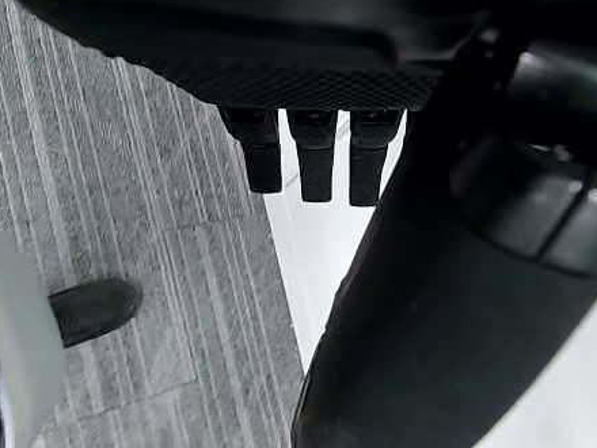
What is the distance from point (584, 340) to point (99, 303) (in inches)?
21.31

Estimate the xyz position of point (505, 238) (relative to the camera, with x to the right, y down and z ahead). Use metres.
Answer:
(0.026, 0.002, 0.049)

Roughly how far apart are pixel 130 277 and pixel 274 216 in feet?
0.72

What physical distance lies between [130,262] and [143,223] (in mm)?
59

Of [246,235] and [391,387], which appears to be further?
[246,235]

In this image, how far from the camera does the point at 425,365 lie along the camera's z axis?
61 millimetres

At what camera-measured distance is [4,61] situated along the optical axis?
60.3 cm

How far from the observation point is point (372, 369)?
0.212 feet

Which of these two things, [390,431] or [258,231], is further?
[258,231]

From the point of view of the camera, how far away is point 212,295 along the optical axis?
619mm

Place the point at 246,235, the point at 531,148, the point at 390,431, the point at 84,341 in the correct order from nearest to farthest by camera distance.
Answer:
the point at 531,148
the point at 390,431
the point at 84,341
the point at 246,235

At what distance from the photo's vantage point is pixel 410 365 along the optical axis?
6.2 centimetres

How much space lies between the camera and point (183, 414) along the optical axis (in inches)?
22.88

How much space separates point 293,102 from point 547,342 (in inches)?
2.54

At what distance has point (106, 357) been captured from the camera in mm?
569

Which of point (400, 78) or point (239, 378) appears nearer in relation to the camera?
point (400, 78)

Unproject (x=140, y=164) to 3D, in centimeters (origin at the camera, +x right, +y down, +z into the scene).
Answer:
(-23.1, -8.7, 62.7)

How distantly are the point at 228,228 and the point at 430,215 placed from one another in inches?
23.73

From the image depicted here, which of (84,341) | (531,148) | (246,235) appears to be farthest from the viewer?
(246,235)

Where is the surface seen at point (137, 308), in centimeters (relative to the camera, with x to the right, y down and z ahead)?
(-22.2, 11.8, 58.9)

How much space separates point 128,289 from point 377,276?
577 mm

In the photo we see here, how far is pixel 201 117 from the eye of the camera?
662 mm

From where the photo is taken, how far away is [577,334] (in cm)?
18.9
